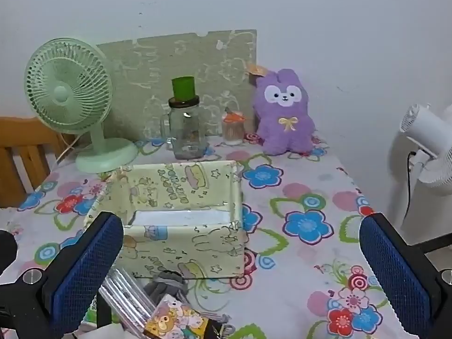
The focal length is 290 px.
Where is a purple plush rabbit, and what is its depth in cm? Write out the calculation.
Pixel: (280, 103)
Edges: (258, 115), (307, 109)
Size in pixels = sqrt((307 - 258)^2 + (115 - 109)^2) = 49 px
Real size ≈ 11.8 cm
Distance from the camera = focal length * real size / size in pixels = 290 * 11.8 / 49 = 69.8 cm
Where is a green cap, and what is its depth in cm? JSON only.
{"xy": [184, 90], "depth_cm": 61.5}
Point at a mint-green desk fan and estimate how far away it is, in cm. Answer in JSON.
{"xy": [68, 86], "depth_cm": 49.1}
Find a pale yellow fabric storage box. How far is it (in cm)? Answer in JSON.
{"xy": [208, 246], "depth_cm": 30.8}
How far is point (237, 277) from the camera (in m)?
0.340
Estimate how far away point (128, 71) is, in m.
0.716
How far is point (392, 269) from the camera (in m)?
0.077
